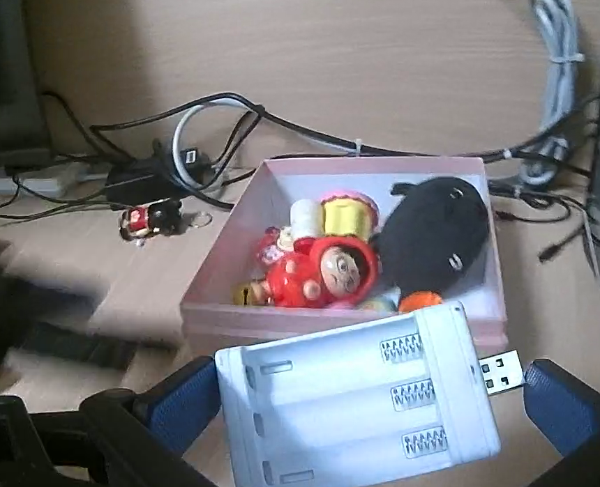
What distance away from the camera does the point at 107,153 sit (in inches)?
24.28

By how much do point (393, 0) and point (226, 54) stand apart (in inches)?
7.05

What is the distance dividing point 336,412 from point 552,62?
385mm

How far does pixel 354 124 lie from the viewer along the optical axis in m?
0.505

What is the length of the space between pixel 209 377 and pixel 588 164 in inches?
16.81

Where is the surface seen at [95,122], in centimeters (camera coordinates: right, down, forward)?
(-25.8, -14.8, 60.9)

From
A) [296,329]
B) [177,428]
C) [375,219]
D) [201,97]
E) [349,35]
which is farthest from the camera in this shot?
[201,97]

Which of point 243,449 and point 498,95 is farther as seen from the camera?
point 498,95

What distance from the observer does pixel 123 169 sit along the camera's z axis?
1.876 feet

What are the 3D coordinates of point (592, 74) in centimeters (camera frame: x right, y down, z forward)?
(24.8, -14.8, 38.3)

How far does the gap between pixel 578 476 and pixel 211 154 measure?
1.825ft

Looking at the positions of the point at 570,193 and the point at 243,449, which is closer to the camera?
the point at 243,449

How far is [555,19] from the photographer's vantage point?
1.159 feet

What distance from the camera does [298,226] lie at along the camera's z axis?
1.321ft

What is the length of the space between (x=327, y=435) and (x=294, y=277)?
231mm

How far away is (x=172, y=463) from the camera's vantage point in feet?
0.233

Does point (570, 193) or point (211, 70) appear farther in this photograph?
point (211, 70)

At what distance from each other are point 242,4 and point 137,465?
1.582 feet

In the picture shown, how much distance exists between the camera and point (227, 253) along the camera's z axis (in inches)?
14.48

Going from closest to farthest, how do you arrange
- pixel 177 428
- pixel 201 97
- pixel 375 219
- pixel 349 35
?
1. pixel 177 428
2. pixel 375 219
3. pixel 349 35
4. pixel 201 97

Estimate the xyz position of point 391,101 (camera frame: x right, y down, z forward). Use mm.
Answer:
(84, -136, 480)

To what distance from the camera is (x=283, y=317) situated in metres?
0.285

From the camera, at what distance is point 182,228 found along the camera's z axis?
50.5cm
